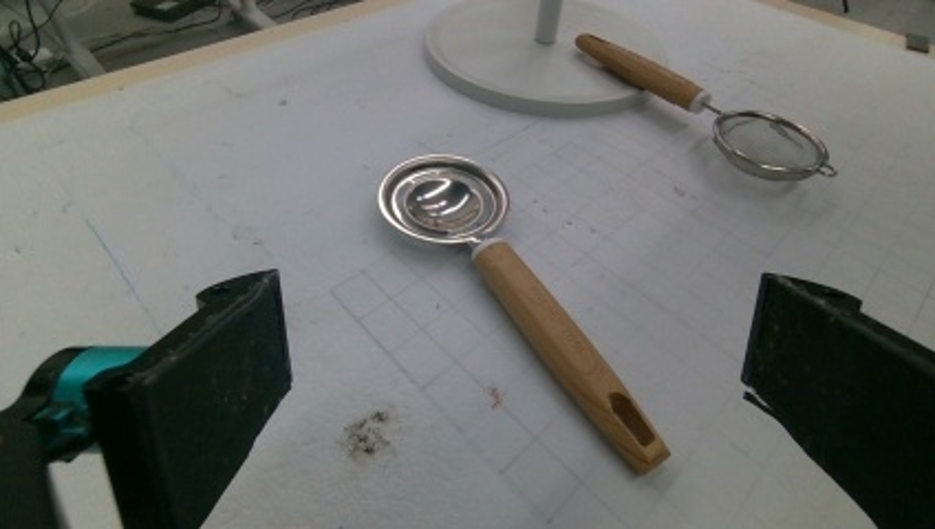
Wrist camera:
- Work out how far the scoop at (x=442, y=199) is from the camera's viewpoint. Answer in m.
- About 0.270 m
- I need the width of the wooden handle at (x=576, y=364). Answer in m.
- About 0.020 m
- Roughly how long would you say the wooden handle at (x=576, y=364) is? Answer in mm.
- About 121 mm
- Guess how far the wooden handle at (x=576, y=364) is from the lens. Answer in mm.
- About 200 mm
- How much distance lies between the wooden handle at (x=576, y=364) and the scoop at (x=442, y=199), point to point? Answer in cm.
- About 12.1 cm
